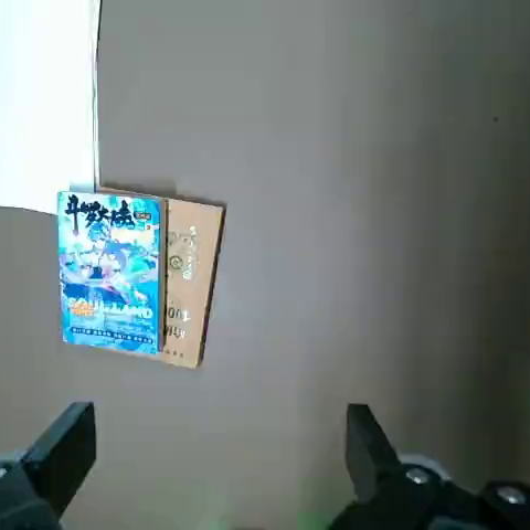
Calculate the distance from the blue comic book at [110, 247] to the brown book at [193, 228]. 11.1 cm
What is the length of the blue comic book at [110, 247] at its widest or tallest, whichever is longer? 20.9 cm
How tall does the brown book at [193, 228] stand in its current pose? 1.6 cm
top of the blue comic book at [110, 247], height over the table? 4.4 cm
